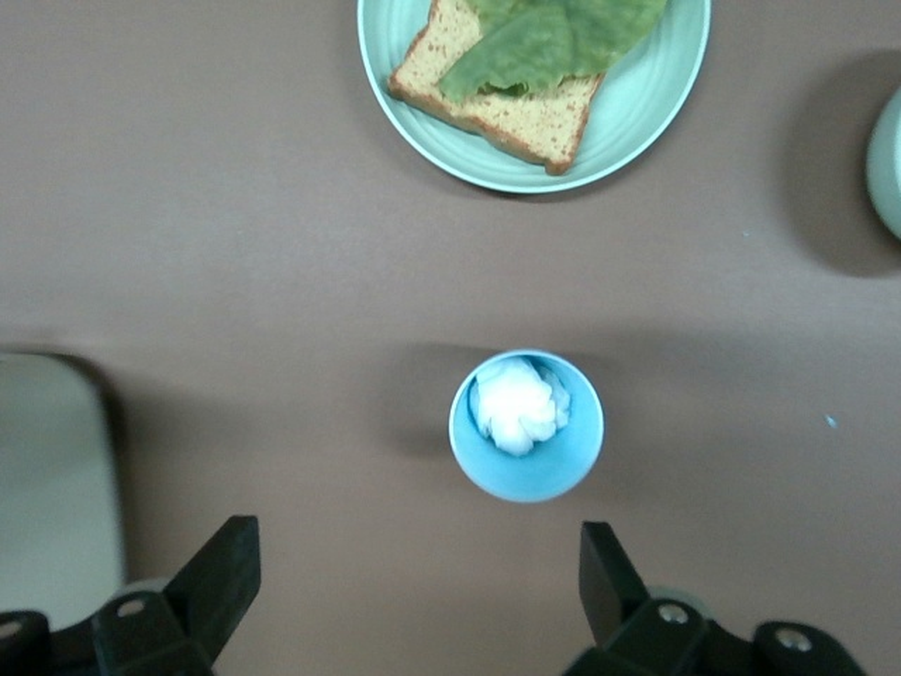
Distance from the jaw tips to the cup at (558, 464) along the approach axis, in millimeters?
Estimated 133 millimetres.

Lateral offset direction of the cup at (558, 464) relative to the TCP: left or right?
The answer is right.

